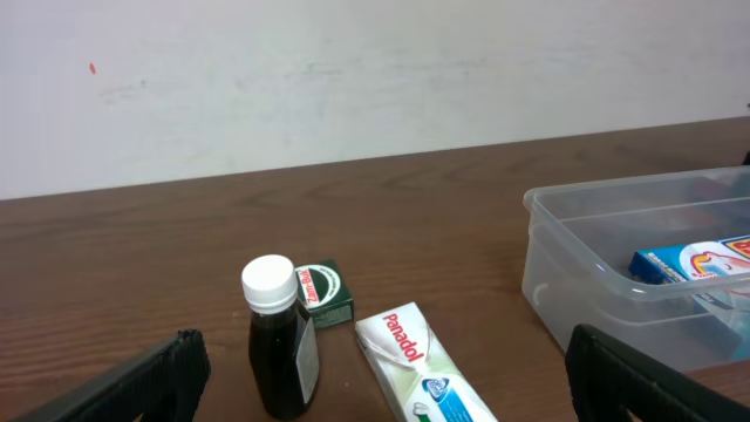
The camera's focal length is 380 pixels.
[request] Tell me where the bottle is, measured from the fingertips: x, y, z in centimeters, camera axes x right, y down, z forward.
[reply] (-5.4, 4.7, 12.4)
